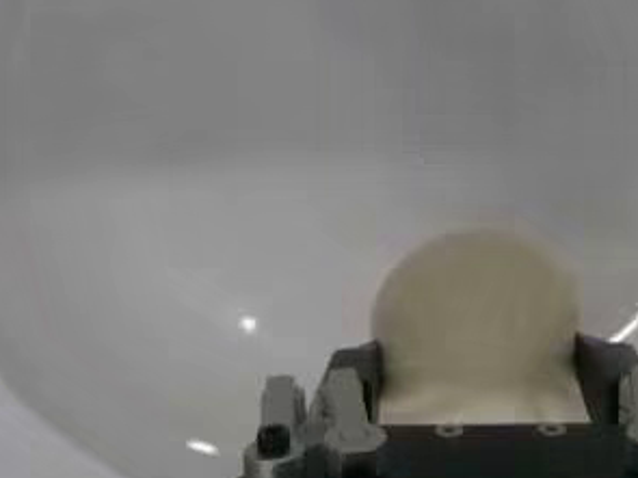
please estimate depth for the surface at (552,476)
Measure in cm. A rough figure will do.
14
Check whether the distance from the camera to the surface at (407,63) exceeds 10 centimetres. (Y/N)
Y
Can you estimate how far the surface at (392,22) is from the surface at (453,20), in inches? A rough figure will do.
1
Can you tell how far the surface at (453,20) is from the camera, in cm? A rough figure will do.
29
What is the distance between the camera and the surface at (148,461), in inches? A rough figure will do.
12
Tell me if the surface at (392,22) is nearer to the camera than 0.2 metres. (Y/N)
N
